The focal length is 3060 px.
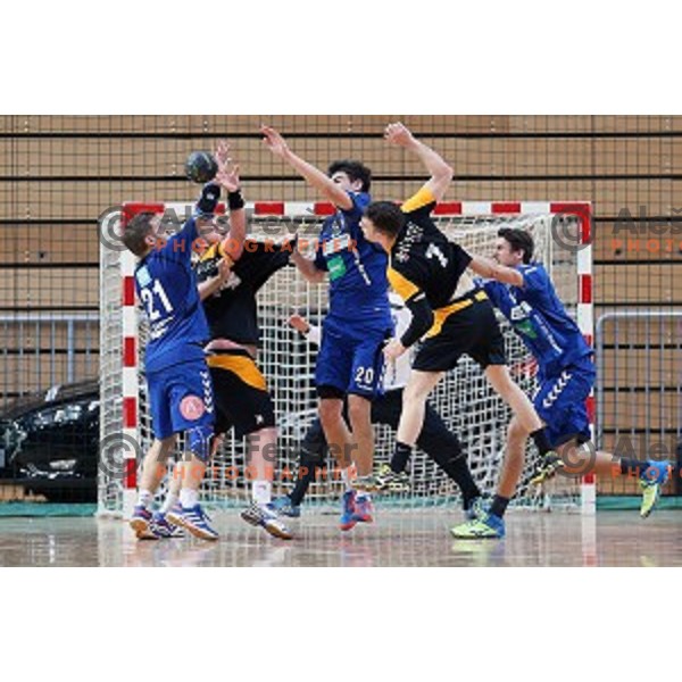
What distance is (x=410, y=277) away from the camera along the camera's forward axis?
16594 millimetres

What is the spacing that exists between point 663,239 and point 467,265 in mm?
12552

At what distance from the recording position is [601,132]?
1168 inches

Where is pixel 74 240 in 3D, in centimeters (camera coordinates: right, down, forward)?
(-257, -97, 2953)

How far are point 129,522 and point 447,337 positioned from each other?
12.4 ft

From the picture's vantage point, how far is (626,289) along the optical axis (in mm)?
29453

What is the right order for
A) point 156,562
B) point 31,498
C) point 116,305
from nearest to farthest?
point 156,562 < point 116,305 < point 31,498

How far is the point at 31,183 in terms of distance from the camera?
29609 millimetres

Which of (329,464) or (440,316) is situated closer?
(440,316)

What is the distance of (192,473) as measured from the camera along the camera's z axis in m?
16.6

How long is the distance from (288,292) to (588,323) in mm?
3470

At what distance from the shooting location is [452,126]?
29734 millimetres

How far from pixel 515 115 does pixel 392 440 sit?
19.5 ft

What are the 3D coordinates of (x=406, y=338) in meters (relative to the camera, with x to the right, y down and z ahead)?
(0.34, -0.01, 16.12)

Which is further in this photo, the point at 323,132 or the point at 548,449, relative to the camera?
the point at 323,132

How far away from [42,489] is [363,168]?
9.22m

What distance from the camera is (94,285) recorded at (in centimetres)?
2944

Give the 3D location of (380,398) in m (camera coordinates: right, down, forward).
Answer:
(0.28, 0.41, 21.70)

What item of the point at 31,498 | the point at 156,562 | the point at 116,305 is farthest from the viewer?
the point at 31,498

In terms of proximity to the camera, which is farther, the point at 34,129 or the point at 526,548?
the point at 34,129

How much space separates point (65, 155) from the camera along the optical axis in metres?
29.7

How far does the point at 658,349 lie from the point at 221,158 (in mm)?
11885

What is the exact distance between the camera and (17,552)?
1634 cm
